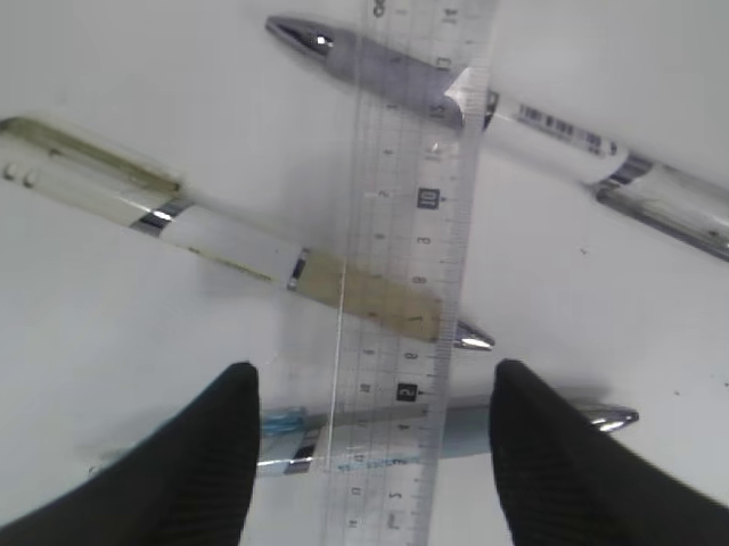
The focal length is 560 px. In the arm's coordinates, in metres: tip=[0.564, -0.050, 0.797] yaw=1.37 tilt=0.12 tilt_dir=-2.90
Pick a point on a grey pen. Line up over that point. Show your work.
Grey pen: at (393, 74)
Where the gripper would land: (378, 357)
Gap right in the picture ≈ 0.002 m
Gap up in the picture ≈ 0.069 m
Picture right, in the arm's axes = (cos(yaw), sin(yaw)) = (cos(1.37), sin(1.37)) = (0.199, 0.980)
Picture up, in the arm's axes = (-sin(yaw), cos(yaw)) = (-0.980, 0.199)
Move = gap right · picture right + gap up · picture up = 0.002 · (0.199, 0.980) + 0.069 · (-0.980, 0.199) = (-0.067, 0.016) m
New position = tip + move = (0.564, -0.050) + (-0.067, 0.016) = (0.497, -0.034) m
Distance to move = √((-0.067)² + 0.016²) = 0.069 m
Already lined up (within 0.02 m)? 0.069 ≥ 0.02, so no
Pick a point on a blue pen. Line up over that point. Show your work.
Blue pen: at (376, 437)
Where the gripper would land: (378, 357)
Gap right in the picture ≈ -0.001 m
Gap up in the picture ≈ -0.022 m
Picture right, in the arm's axes = (cos(yaw), sin(yaw)) = (cos(1.37), sin(1.37)) = (0.199, 0.980)
Picture up, in the arm's axes = (-sin(yaw), cos(yaw)) = (-0.980, 0.199)
Move = gap right · picture right + gap up · picture up = -0.001 · (0.199, 0.980) + (-0.022) · (-0.980, 0.199) = (0.021, -0.005) m
New position = tip + move = (0.564, -0.050) + (0.021, -0.005) = (0.585, -0.055) m
Distance to move = √(0.021² + (-0.005)²) = 0.022 m
Already lined up (within 0.02 m)? 0.022 ≥ 0.02, so no
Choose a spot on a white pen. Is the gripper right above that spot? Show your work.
White pen: at (245, 251)
Where the gripper would land: (378, 357)
Gap right in the picture ≈ -0.032 m
Gap up in the picture ≈ 0.028 m
Picture right, in the arm's axes = (cos(yaw), sin(yaw)) = (cos(1.37), sin(1.37)) = (0.199, 0.980)
Picture up, in the arm's axes = (-sin(yaw), cos(yaw)) = (-0.980, 0.199)
Move = gap right · picture right + gap up · picture up = -0.032 · (0.199, 0.980) + 0.028 · (-0.980, 0.199) = (-0.034, -0.026) m
New position = tip + move = (0.564, -0.050) + (-0.034, -0.026) = (0.530, -0.076) m
Distance to move = √((-0.034)² + (-0.026)²) = 0.043 m
Lined up (within 0.02 m)? 0.043 ≥ 0.02, so no
